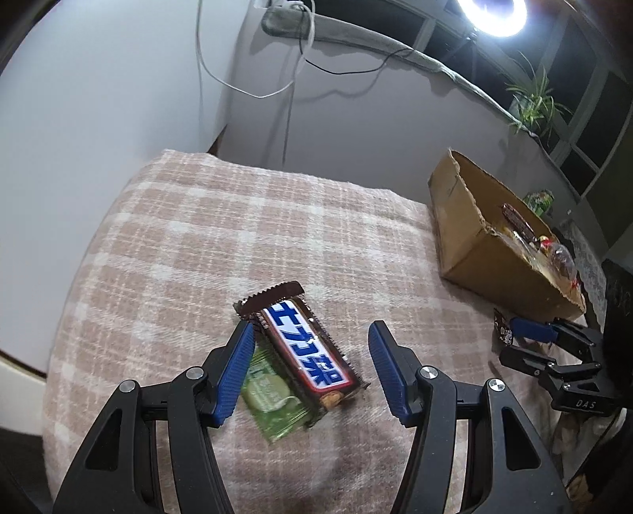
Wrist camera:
### In this picture, how far from the camera is the plaid cloth located at (178, 245)?
14.3 cm

### In this picture, how far from the camera is the flat green sachet located at (273, 399)?
10.4 cm

### In this picture, how far from the camera is the chocolate bar located at (307, 350)?
11.0 cm

### In this picture, how far from the camera is the pink checked blanket located at (198, 245)?
14.8 cm

### In this picture, how far from the camera is the spot at (488, 278)?
17.2 cm

### In this picture, how far from the camera is the spot at (277, 468)?
8.5 cm

### Based on this photo, what's the distance between the chocolate bar located at (307, 350) and the flat green sachet located at (273, 399)?
3.0 cm

### Would you say the spot at (247, 408) or the spot at (332, 108) is farther from the camera?
the spot at (332, 108)

